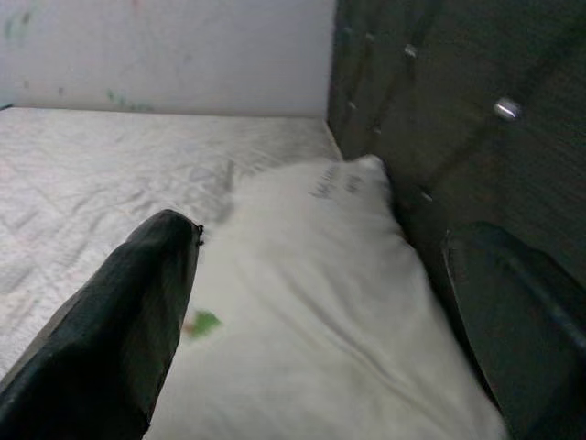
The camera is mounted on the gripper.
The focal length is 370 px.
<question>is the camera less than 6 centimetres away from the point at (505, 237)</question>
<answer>no</answer>
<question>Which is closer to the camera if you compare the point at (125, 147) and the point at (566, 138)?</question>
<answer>the point at (566, 138)</answer>
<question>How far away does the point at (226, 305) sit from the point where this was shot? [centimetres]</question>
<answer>approximately 39.7 centimetres</answer>
